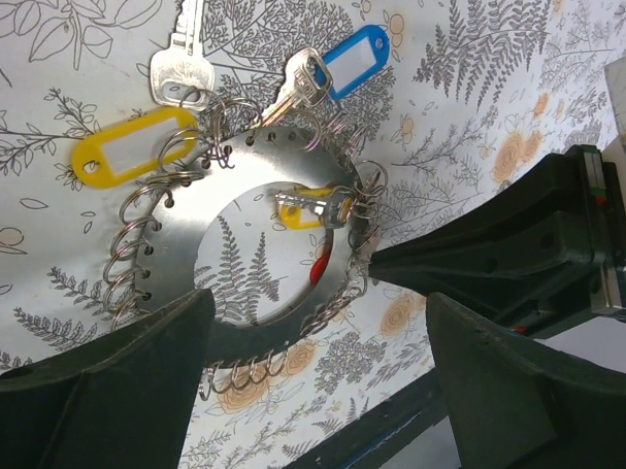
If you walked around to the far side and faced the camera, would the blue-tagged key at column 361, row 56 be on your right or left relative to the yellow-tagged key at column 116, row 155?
left
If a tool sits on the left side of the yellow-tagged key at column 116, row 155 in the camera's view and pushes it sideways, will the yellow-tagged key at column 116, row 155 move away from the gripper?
no
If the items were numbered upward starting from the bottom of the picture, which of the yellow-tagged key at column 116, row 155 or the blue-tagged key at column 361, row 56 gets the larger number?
the blue-tagged key
